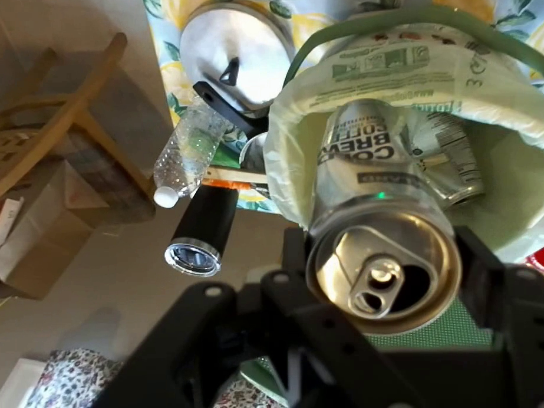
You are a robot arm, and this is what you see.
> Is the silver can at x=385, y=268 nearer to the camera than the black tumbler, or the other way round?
silver can
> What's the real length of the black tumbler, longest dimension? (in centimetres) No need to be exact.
15
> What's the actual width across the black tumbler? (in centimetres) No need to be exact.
8
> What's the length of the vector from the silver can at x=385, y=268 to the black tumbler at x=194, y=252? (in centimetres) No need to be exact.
58
